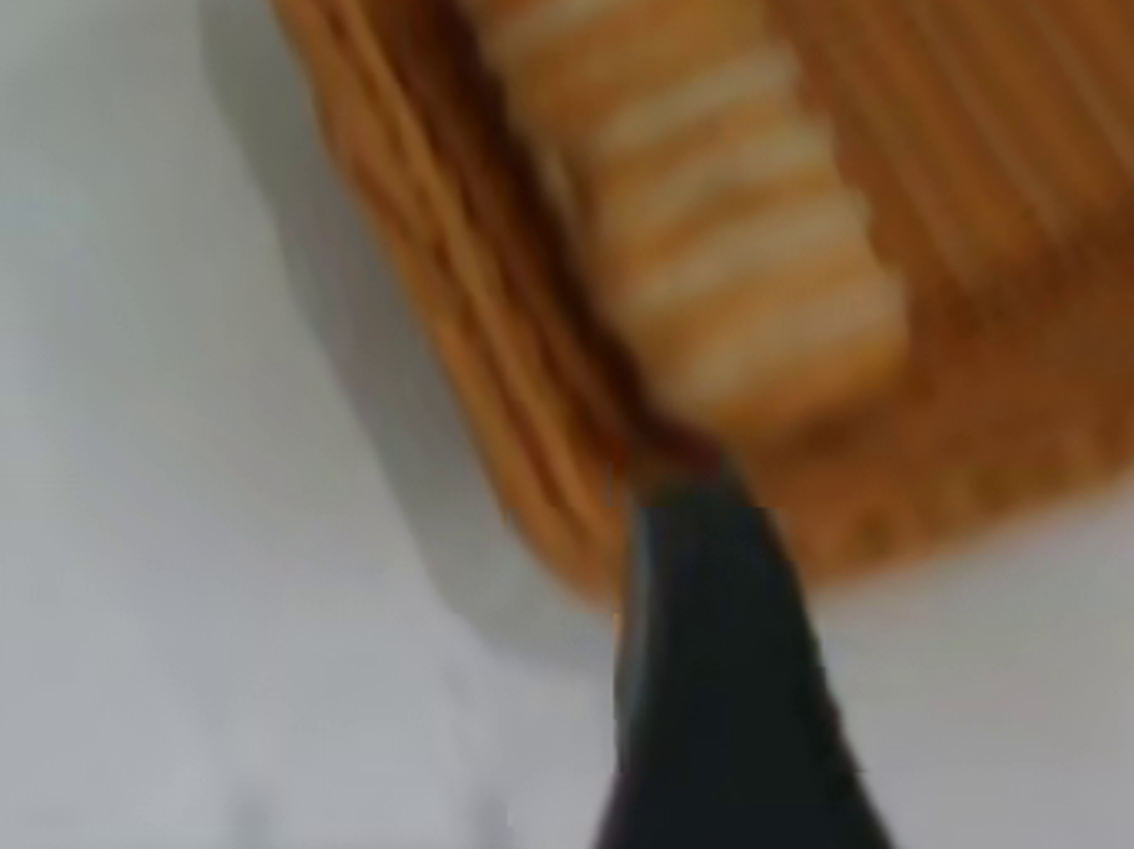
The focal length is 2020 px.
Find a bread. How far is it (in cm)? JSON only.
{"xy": [711, 220], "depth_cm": 43.0}
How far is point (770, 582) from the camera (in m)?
0.110
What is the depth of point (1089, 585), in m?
0.461
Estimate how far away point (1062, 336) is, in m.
0.453
